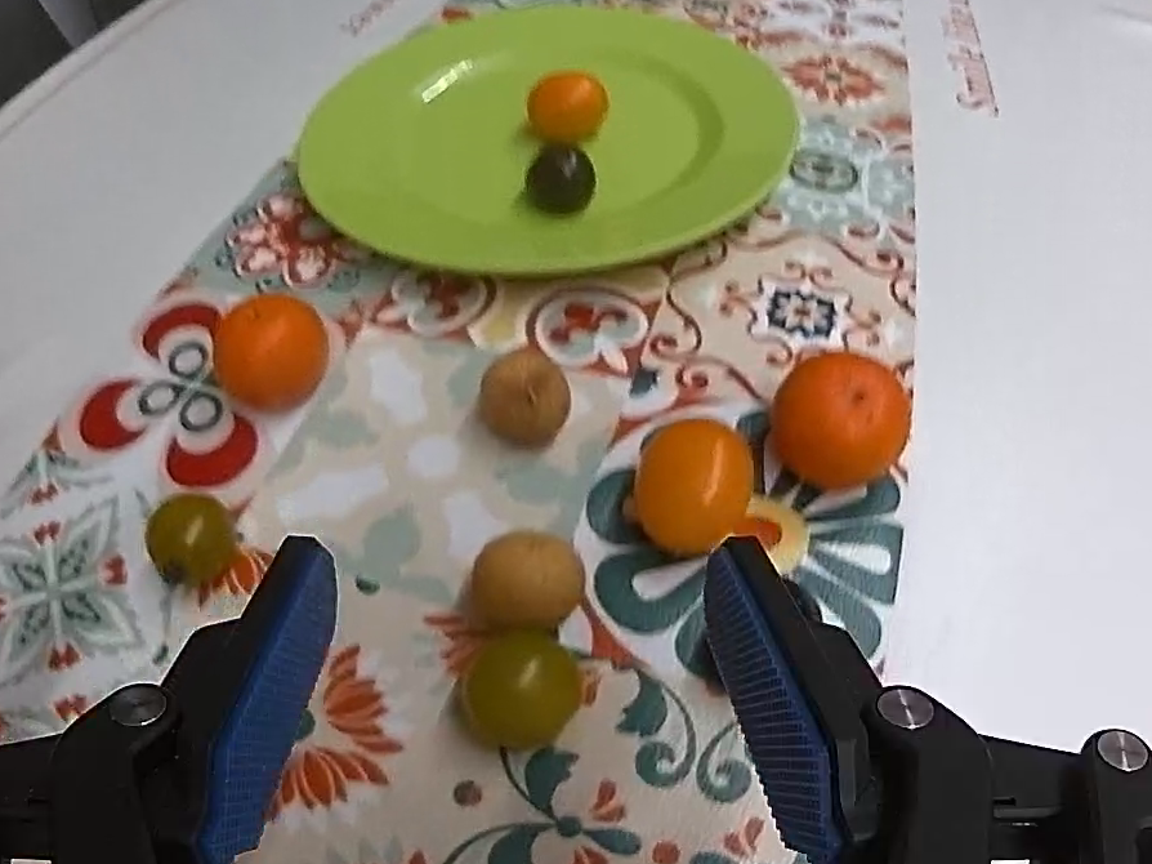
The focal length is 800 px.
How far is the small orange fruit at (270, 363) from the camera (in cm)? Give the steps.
Real size ≈ 3.8 cm
Opposite edges: (270, 293), (270, 409)
Size in the image = 409 - 293 = 116 px
Depth = focal length * real size / size in the image = 800 * 3.8 / 116 = 26.2 cm
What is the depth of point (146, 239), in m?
0.344
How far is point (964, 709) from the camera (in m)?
0.168
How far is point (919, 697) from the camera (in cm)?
7.5
